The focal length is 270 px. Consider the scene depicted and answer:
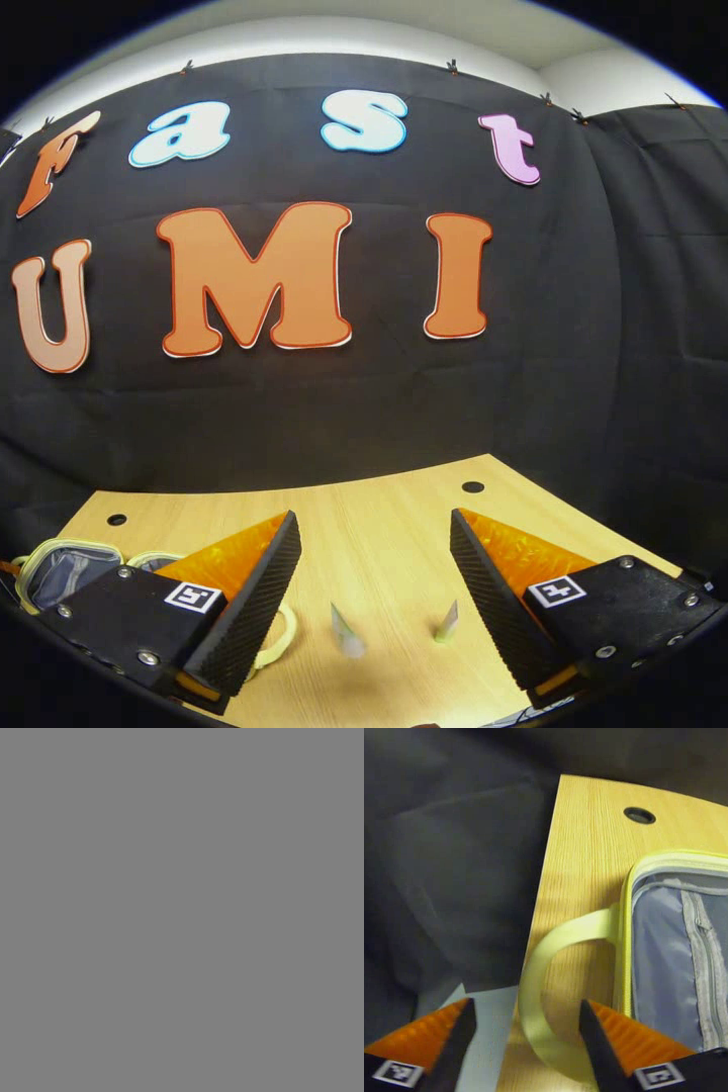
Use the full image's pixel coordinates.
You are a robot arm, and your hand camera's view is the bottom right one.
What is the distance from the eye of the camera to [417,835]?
1.457ft

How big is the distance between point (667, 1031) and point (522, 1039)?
11.3 cm

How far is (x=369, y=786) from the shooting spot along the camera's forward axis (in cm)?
33.1

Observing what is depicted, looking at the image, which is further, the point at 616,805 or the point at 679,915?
the point at 616,805

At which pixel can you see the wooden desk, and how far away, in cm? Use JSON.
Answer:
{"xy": [580, 842], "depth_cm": 36.6}

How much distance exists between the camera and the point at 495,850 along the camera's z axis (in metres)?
0.517

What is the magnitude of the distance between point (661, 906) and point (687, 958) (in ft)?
0.202

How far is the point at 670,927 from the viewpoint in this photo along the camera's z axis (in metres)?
0.221

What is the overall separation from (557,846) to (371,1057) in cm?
34.8

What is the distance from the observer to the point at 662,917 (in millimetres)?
226

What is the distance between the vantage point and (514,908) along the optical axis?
25.42 inches

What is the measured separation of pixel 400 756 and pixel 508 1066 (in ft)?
1.673

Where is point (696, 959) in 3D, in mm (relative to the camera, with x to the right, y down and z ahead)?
(134, 52, 202)

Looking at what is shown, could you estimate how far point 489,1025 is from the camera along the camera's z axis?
34.16 inches

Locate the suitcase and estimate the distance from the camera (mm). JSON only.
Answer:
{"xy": [718, 966], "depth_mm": 193}

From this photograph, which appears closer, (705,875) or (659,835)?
(705,875)

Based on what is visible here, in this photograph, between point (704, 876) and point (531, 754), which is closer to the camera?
point (704, 876)

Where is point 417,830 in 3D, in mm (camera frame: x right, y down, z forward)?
(-248, -172, 438)

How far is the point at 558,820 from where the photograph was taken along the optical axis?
1.282 ft
